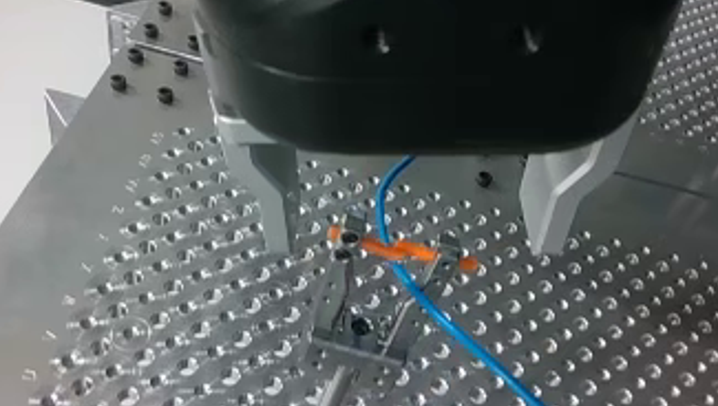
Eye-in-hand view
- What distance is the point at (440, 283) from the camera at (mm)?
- 173 millimetres.
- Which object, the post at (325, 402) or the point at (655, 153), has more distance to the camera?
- The point at (655, 153).
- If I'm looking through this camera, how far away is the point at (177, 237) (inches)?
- 14.2 inches.
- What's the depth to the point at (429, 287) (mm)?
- 175 millimetres.
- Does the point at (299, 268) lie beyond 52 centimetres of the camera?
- No.
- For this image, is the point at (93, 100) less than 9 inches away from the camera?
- No.
